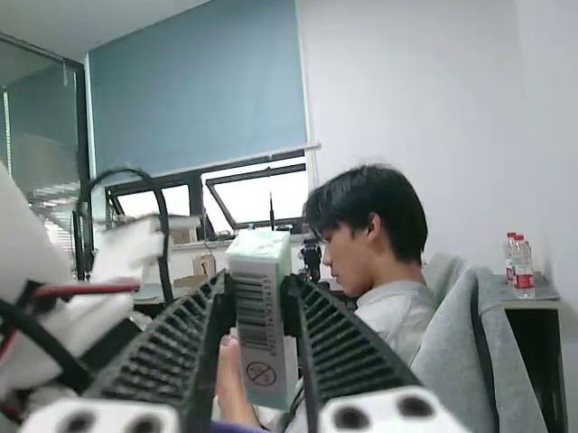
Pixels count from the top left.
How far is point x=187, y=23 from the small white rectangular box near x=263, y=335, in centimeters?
289.8

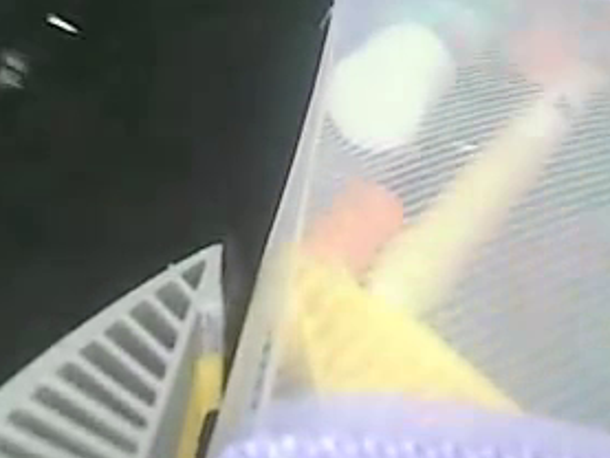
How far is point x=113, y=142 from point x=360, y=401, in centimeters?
18.4

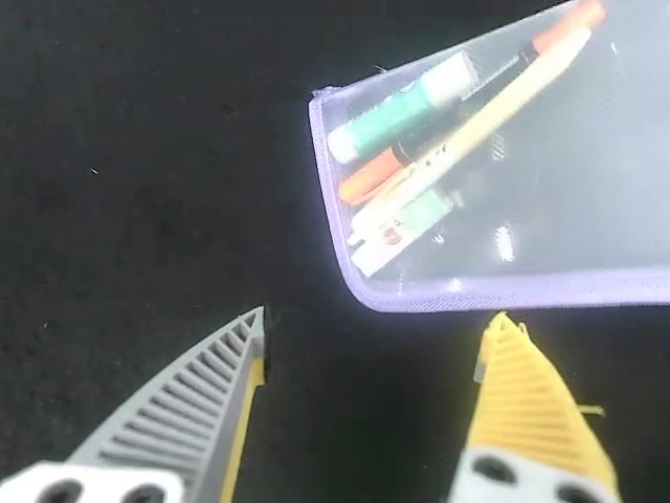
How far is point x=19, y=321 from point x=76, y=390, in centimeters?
4.9

